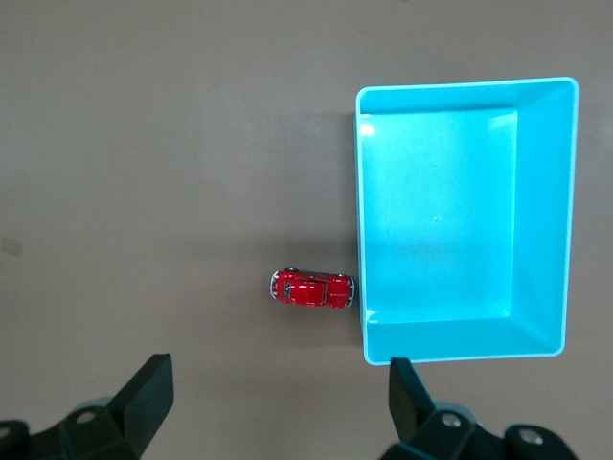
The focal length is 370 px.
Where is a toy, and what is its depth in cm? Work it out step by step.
Position in the image: (294, 287)
Opposite edges: (270, 283), (354, 293)
Size in pixels = sqrt((354 - 270)^2 + (293 - 283)^2) = 85 px
Real size ≈ 11.5 cm
Distance from the camera = focal length * real size / size in pixels = 370 * 11.5 / 85 = 50.1 cm
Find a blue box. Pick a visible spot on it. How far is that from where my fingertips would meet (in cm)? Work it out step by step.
Where the fingertips would meet: pixel (284, 366), depth ≈ 16.4 cm
Blue box: pixel (465, 165), depth ≈ 50.6 cm
Forward = object depth - fingertip depth = 50.6 - 16.4 = 34.2 cm
Right of the fingertips ≈ 22.5 cm
Down from the fingertips ≈ -15.0 cm
Distance = sqrt(forward^2 + right^2 + down^2) = sqrt(34.2^2 + 22.5^2 + (-15.0)^2) = 43.6 cm
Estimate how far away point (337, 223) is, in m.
0.516
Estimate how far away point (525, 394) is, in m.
0.553
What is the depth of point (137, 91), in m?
0.489
